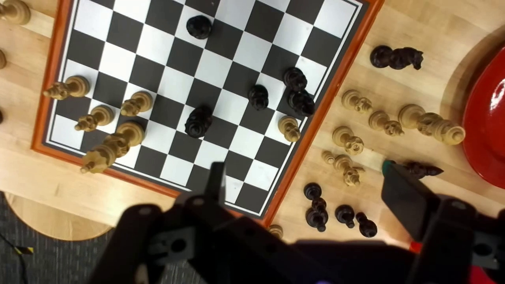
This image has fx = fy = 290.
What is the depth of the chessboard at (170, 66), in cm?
38.1
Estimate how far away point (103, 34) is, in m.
0.367
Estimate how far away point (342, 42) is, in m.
0.378
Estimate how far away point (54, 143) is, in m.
0.414
